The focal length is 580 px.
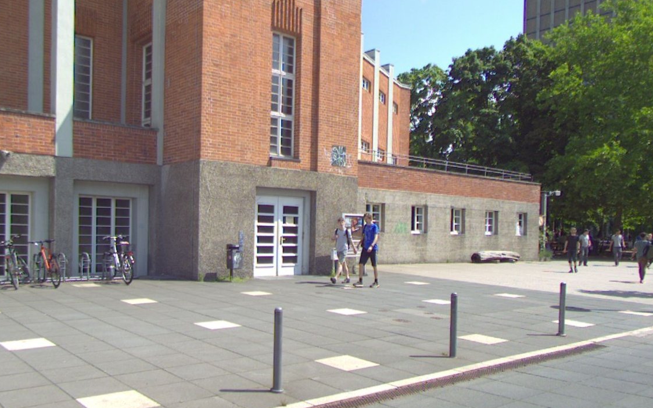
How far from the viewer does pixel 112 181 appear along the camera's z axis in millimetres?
15693

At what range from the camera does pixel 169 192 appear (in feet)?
52.4

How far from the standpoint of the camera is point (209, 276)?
14.9 metres

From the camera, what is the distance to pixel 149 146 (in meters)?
16.0

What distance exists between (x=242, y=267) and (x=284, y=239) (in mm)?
5068

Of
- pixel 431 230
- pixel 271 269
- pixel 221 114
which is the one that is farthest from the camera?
pixel 431 230

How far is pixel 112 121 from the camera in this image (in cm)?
1789

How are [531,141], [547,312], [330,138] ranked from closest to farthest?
[547,312] → [330,138] → [531,141]

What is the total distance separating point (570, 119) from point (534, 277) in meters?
30.9

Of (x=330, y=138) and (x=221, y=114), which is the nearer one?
(x=221, y=114)

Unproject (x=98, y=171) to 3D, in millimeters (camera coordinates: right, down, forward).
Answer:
(-6148, -863, 14970)

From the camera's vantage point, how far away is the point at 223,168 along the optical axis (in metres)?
15.4

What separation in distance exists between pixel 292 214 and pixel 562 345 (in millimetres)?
10047

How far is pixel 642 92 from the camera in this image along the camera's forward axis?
4045cm

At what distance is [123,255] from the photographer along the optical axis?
44.3ft

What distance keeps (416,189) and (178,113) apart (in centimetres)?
1313

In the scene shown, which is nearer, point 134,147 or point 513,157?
point 134,147

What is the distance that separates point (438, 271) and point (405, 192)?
17.8 ft

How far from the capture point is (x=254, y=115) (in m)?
16.2

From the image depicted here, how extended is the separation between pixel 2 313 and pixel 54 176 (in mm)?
6251

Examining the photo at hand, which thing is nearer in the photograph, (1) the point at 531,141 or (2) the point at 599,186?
(2) the point at 599,186

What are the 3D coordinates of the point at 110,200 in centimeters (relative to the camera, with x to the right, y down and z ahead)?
(-621, -12, 1599)

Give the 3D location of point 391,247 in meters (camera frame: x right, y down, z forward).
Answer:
(2.63, 1.78, 24.76)
